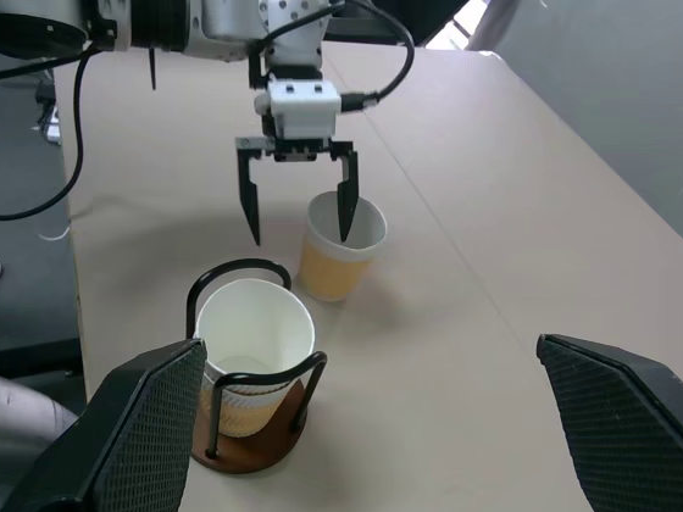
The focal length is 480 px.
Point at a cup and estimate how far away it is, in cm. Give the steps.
Position in the image: (333, 265)
Opposite edges: (305, 240), (374, 257)
Size in the image = sqrt((374 - 305)^2 + (257 - 240)^2) = 71 px
Real size ≈ 5.9 cm
Distance from the camera = focal length * real size / size in the image = 480 * 5.9 / 71 = 39.9 cm
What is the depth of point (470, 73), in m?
0.80
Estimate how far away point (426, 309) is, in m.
0.47
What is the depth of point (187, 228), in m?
0.46
